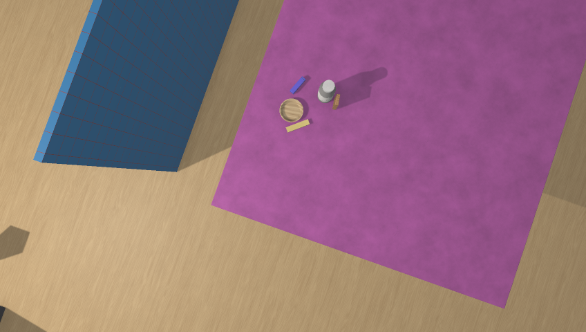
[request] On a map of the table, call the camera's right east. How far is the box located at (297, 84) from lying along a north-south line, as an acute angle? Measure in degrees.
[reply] 39°
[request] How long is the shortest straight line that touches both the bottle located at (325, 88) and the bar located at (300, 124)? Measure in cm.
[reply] 6.2 cm
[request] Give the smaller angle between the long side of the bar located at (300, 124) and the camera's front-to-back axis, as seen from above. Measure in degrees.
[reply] 67°
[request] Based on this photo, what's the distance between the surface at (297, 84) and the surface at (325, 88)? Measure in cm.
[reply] 12.7 cm
